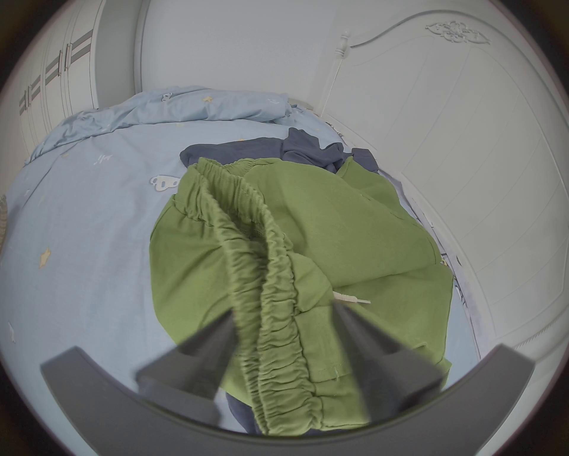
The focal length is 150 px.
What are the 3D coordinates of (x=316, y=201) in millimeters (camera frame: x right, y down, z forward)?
(34, -27, 153)

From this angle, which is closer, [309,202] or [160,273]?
[160,273]

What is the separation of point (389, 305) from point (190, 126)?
1.830 ft

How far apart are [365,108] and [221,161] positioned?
61.5 centimetres

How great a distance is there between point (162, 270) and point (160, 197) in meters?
0.13

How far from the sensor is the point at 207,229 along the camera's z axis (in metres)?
0.10

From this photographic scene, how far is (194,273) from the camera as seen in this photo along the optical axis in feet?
0.30

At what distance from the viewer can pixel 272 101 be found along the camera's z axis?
44.9cm

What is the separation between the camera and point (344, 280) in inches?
5.16

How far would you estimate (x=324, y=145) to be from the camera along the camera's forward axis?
0.41 m

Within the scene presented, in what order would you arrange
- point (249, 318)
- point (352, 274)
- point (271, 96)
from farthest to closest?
point (271, 96), point (352, 274), point (249, 318)

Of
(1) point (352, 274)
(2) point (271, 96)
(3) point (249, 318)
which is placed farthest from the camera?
(2) point (271, 96)

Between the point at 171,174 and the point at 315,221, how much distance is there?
22.9cm

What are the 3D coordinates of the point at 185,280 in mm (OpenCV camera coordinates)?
(-65, 35, 88)

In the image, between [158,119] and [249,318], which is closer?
[249,318]

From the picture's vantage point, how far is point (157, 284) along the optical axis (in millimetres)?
90

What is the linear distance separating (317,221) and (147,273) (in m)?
0.17

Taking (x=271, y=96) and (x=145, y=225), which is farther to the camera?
(x=271, y=96)

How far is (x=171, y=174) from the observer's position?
202 mm

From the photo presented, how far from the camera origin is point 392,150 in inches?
15.50

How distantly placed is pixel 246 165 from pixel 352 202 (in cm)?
15.9

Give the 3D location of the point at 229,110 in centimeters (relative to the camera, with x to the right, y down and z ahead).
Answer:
(-17.0, -36.7, 39.1)

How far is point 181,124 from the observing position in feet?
1.11
